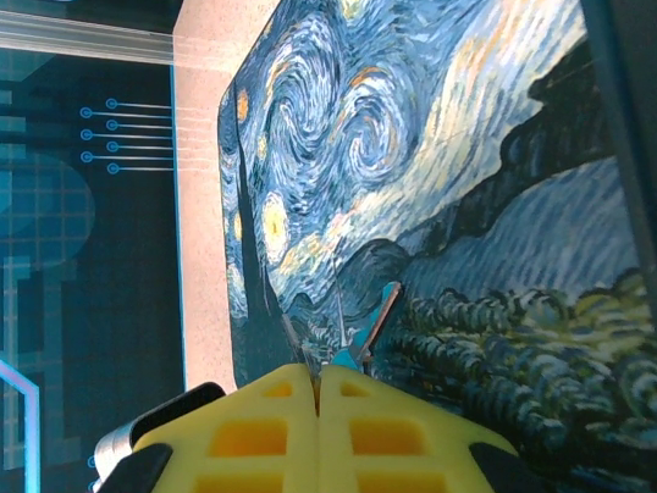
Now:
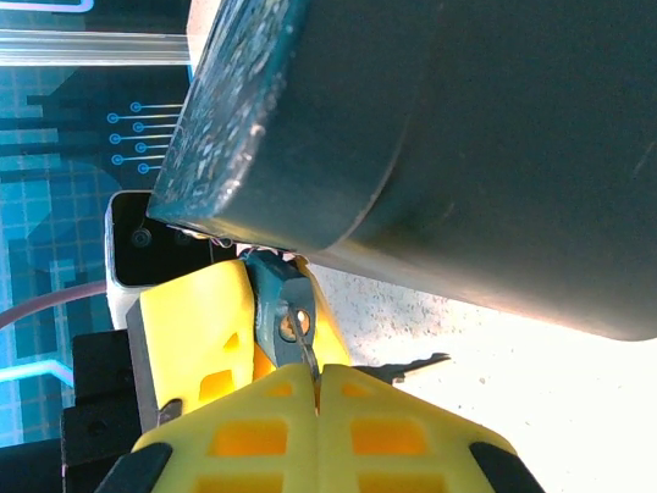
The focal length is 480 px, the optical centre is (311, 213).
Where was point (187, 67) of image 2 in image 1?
[169, 67]
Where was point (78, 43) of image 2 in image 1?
[57, 31]
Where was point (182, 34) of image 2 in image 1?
[169, 34]
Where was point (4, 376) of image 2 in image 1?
out of view
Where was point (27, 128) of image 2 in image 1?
out of view
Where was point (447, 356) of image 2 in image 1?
hidden
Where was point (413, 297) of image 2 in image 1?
hidden
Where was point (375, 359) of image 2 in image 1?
hidden
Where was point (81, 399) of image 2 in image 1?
moved
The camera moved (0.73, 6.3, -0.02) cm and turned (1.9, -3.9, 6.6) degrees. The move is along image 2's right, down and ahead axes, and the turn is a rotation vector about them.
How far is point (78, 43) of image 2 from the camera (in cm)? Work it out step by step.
In image 1: (57, 31)
Lens distortion: small
With the camera's turn undone = (57, 31) rotated by (-1.9, 3.9, -6.6) degrees = (83, 82)
Shift in y = 82 - 43 = 39 px
Pixels from centre = 82 - 213 = -131 px
Depth = (focal length × move down - pixels from centre × move ahead) / shift = (480 × 6.3 - (-131) × (-0.02)) / 39 = (3024 - 2.62) / 39 = 3021.38 / 39 = 77.5 cm
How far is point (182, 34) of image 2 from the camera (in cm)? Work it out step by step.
In image 1: (169, 34)
Lens distortion: small
With the camera's turn undone = (169, 34) rotated by (-1.9, 3.9, -6.6) degrees = (187, 70)
Shift in y = 70 - 34 = 36 px
Pixels from centre = 70 - 213 = -143 px
Depth = (focal length × move down - pixels from centre × move ahead) / shift = (480 × 6.3 - (-143) × (-0.02)) / 36 = (3024 - 2.86) / 36 = 3021.14 / 36 = 83.9 cm
